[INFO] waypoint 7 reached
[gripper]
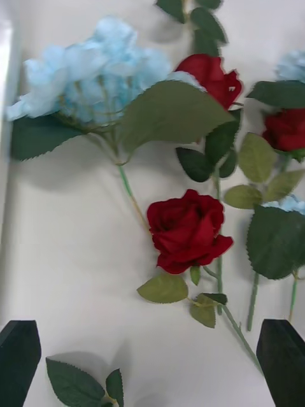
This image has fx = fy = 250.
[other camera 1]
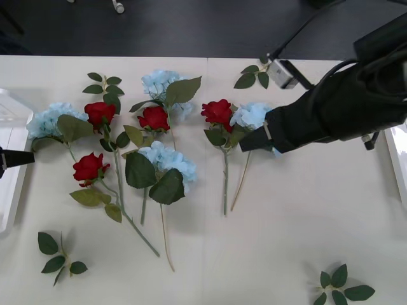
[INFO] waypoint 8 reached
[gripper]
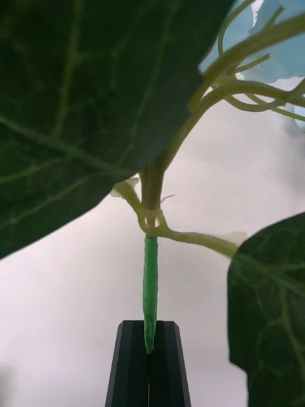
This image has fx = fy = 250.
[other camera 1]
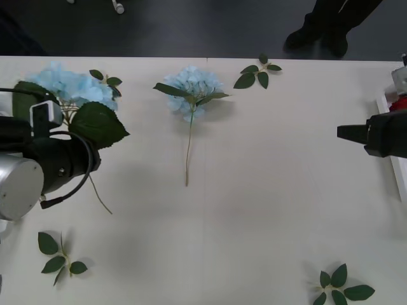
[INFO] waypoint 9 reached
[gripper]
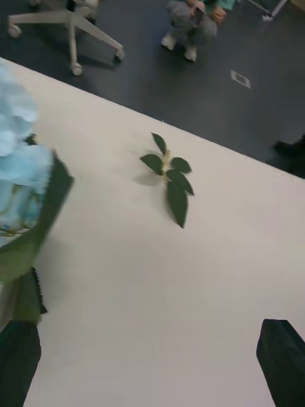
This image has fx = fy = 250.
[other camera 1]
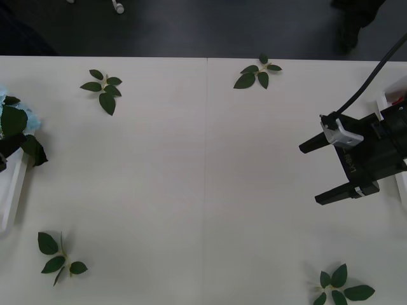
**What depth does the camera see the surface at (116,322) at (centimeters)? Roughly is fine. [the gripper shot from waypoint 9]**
Relative to the camera, the surface at (116,322) sits at a depth of 28 cm.

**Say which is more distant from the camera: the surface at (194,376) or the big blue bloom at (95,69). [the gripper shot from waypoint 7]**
From the camera's viewpoint, the farther of the surface at (194,376) and the big blue bloom at (95,69) is the surface at (194,376).

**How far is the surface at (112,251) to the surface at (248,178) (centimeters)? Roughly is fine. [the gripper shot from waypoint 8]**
A straight line from the surface at (112,251) to the surface at (248,178) would be 18 cm long.

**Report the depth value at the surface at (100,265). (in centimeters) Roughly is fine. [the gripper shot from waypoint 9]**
The picture puts the surface at (100,265) at a depth of 31 cm.

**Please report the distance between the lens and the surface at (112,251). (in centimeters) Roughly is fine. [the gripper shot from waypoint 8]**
The camera depth at the surface at (112,251) is 26 cm.

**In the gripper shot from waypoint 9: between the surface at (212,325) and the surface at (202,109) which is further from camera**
Seen from the camera, of the surface at (212,325) and the surface at (202,109) the further one is the surface at (202,109).

